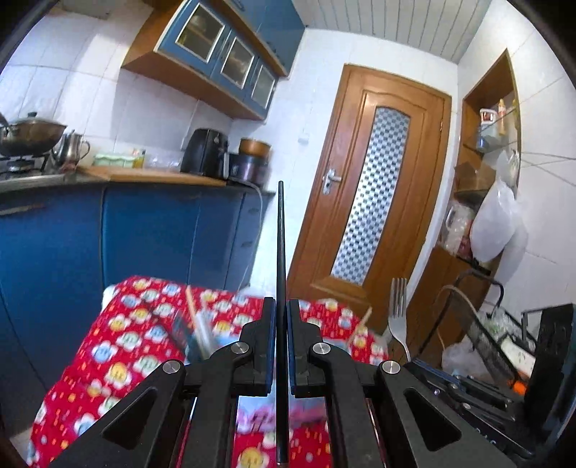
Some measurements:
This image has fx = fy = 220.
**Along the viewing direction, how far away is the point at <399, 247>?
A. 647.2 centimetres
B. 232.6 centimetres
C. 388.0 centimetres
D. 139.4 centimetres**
D

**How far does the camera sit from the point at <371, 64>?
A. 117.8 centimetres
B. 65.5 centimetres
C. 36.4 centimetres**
A

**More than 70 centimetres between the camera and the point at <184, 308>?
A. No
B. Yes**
A

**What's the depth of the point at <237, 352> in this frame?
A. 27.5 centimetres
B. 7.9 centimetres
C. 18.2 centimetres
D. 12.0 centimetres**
B

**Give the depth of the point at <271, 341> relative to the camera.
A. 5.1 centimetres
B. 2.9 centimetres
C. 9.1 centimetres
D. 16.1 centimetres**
C

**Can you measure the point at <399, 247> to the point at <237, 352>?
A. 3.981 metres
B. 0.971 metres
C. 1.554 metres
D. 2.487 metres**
C

